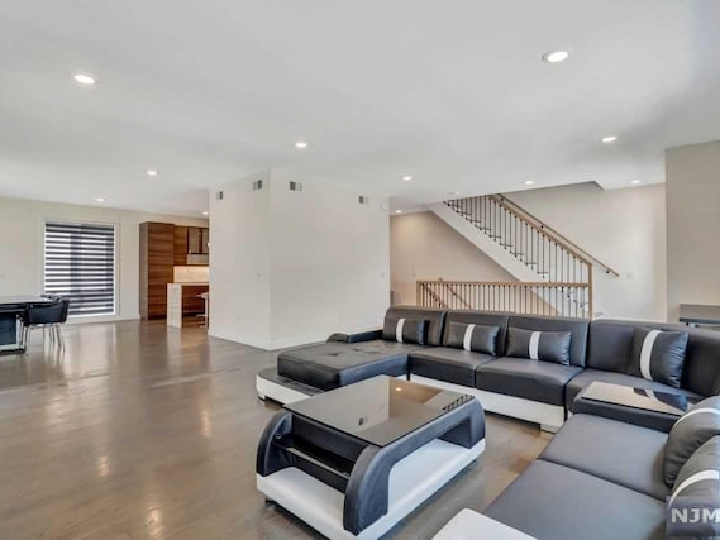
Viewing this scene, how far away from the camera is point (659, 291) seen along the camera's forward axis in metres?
7.45

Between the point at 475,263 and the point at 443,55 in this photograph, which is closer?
the point at 443,55

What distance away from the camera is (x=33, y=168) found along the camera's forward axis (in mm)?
5881

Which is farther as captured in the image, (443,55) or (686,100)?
(686,100)

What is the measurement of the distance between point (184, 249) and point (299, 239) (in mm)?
5446

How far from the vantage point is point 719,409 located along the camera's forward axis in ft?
5.63

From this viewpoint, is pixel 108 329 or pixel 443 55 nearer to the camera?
pixel 443 55

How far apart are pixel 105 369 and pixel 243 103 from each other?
381cm

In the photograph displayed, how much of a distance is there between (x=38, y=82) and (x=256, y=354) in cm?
398

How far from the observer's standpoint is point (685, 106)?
3781 millimetres

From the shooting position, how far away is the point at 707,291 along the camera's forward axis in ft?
15.5

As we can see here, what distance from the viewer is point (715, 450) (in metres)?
1.35

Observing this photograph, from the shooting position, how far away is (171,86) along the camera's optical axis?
327cm

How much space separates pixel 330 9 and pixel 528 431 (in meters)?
3.27

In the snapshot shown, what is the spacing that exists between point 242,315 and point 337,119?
156 inches

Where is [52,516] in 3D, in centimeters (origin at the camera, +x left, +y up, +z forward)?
(160, -128, 202)

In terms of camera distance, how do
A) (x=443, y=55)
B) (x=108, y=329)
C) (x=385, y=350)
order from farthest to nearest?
(x=108, y=329) → (x=385, y=350) → (x=443, y=55)

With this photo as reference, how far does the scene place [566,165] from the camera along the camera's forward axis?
5.96m

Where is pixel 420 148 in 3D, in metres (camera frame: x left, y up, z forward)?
(-0.79, 1.58, 5.11)

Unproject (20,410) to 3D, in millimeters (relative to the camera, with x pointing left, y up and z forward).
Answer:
(3086, -1278, 3538)

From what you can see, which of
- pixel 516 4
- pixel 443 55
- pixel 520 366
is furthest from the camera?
pixel 520 366

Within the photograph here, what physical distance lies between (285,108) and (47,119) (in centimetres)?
248

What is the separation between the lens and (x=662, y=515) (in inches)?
54.1
